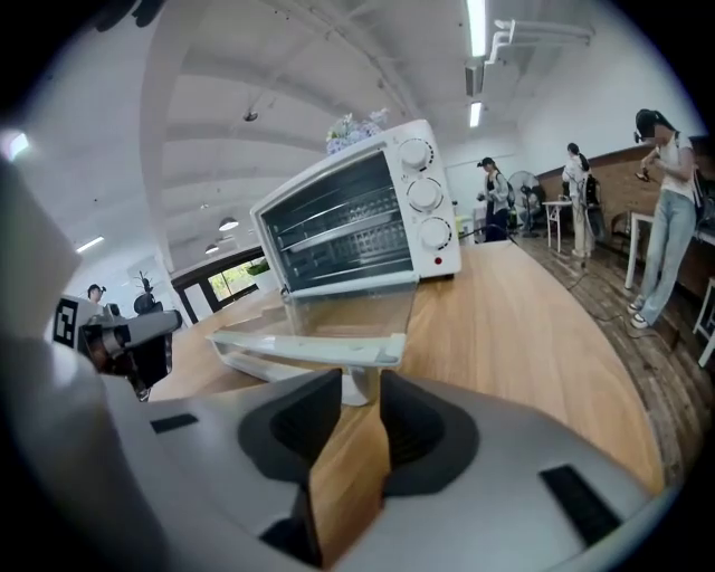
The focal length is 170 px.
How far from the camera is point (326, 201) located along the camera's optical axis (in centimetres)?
31.6

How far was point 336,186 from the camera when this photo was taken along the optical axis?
29.1cm

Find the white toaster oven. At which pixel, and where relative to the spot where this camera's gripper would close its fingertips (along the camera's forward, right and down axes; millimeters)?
(359, 212), offset (199, 5, -199)

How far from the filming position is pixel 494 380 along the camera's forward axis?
101 mm

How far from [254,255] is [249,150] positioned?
416.4 centimetres

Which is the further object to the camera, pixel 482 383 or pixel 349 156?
pixel 349 156

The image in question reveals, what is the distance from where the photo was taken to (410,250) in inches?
10.86

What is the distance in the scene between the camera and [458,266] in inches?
9.97

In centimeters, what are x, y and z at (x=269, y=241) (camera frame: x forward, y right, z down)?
(37.5, -22.2, -11.5)

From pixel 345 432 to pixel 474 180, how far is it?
623.8 cm

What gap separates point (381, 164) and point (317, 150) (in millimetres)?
5821

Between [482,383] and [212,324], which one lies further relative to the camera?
[212,324]

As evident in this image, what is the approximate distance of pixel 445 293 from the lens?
25.6cm

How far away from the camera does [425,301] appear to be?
0.836 feet

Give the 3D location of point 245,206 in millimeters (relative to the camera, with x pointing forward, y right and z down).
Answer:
(5155, -4262, -3072)

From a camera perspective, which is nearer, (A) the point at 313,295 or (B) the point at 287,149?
(A) the point at 313,295

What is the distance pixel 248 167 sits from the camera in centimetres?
354.8

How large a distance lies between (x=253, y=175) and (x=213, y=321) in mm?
5600
